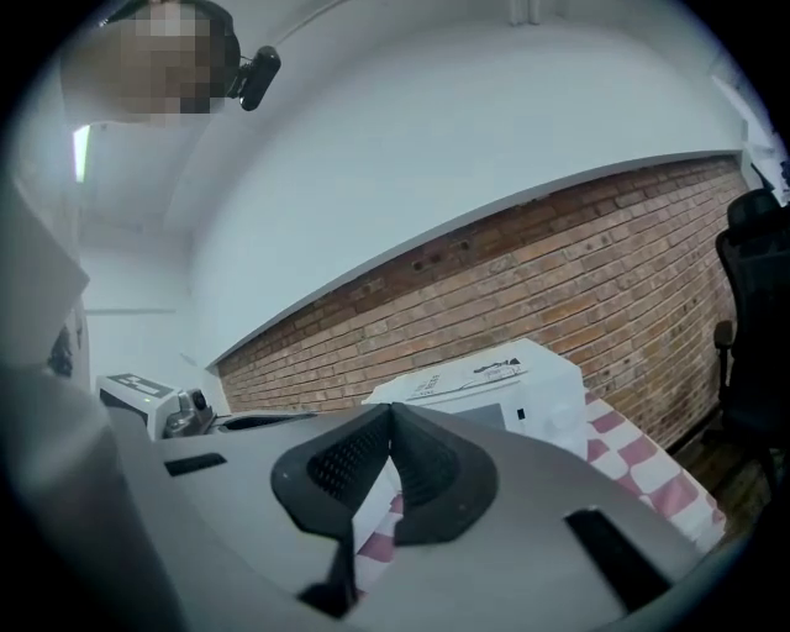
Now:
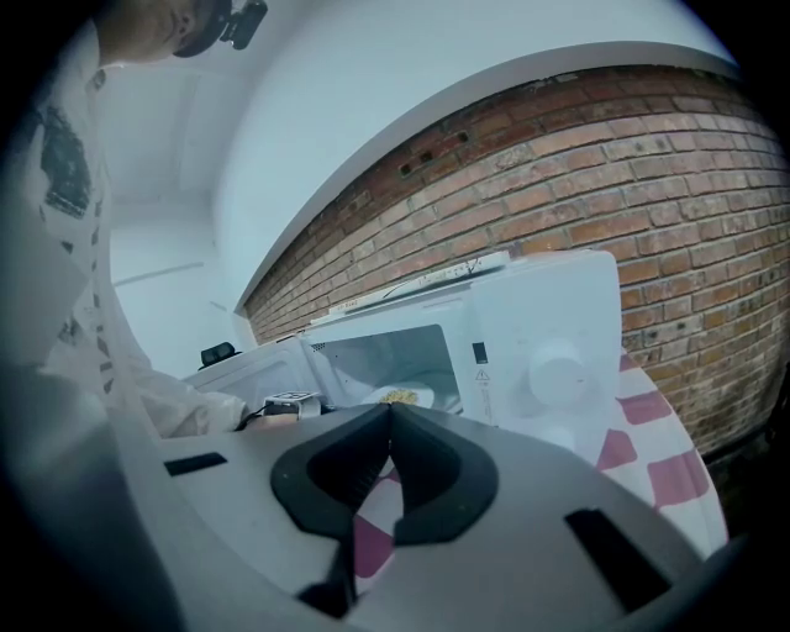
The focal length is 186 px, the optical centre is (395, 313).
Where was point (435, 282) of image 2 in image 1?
[494, 377]
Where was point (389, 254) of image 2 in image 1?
[402, 334]
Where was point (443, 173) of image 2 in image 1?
[449, 273]
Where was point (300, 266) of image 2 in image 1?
[300, 334]
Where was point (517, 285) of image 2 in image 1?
[543, 383]
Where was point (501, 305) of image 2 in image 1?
[536, 392]
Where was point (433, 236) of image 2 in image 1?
[442, 322]
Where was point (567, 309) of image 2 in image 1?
[562, 389]
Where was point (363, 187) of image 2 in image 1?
[378, 274]
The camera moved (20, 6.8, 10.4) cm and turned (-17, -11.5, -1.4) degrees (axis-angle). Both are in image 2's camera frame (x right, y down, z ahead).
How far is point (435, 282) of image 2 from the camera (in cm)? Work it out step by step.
Match in image 1: (494, 377)
Lens distortion: too large to triangulate
Estimated depth: about 18.2 cm
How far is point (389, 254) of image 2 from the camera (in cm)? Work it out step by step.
Match in image 1: (402, 334)
Lens distortion: small
With the camera's turn undone = (402, 334) rotated by (17, 11.5, 1.4) degrees = (441, 279)
Shift in x = 441 - 389 = 52 px
Pixels from centre = 441 - 395 = 46 px
Depth = (focal length * move right - pixels from centre * move ahead) / shift = (186 * 20 - 46 * 10.4) / 52 = (3720 - 478.4) / 52 = 3241.6 / 52 = 62.3 cm
